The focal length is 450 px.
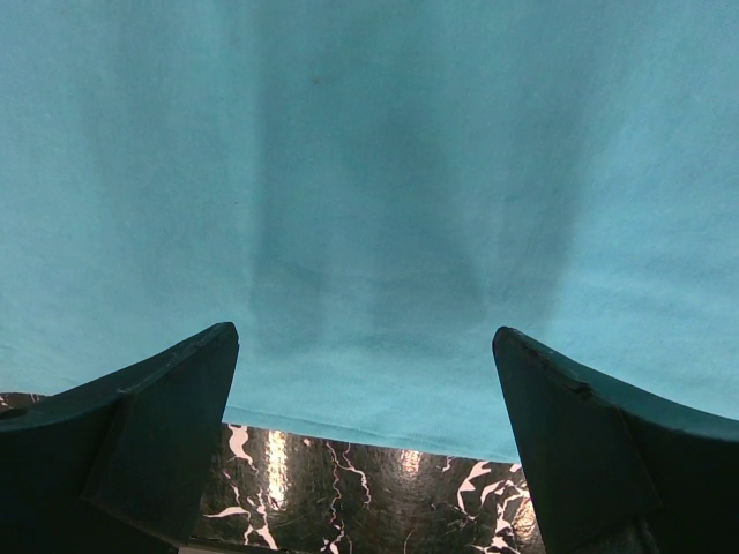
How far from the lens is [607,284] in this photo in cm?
15.3

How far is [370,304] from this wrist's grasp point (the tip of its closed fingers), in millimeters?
18

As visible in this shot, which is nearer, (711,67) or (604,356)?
(711,67)

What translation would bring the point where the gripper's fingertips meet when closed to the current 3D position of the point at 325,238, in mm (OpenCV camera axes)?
(-14, -34, 4)

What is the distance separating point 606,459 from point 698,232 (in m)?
0.098

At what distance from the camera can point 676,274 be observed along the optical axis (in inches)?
5.87

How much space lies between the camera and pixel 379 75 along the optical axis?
0.425 feet

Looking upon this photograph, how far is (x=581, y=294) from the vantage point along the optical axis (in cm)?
15.5

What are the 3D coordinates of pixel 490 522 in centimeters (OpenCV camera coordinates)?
(5.7, 11.5, 21.3)

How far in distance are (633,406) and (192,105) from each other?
5.52 inches

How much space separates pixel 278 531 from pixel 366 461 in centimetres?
7.1

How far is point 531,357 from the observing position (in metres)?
0.120

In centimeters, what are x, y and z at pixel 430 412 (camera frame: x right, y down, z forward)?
(2.4, 5.4, 18.4)

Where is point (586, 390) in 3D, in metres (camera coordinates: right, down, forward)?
(0.045, 0.023, 0.093)

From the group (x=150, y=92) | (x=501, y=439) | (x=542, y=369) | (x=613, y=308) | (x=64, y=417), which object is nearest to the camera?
(x=64, y=417)

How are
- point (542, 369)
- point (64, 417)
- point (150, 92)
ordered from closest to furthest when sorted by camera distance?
point (64, 417) < point (542, 369) < point (150, 92)

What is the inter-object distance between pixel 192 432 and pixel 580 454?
0.090 m

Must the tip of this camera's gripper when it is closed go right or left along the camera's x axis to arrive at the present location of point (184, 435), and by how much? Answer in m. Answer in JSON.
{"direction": "left", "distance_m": 0.043}

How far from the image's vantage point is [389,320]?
0.166 m

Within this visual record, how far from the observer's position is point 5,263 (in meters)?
0.166

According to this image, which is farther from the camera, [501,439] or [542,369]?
[501,439]

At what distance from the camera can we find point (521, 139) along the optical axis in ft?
0.440

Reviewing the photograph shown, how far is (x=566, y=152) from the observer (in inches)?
5.31

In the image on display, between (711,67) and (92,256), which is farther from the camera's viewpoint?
(92,256)

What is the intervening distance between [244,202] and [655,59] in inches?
5.05

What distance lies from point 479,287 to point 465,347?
0.025 meters

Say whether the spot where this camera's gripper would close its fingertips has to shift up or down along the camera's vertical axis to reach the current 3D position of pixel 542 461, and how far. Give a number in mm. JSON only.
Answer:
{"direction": "down", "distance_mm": 26}
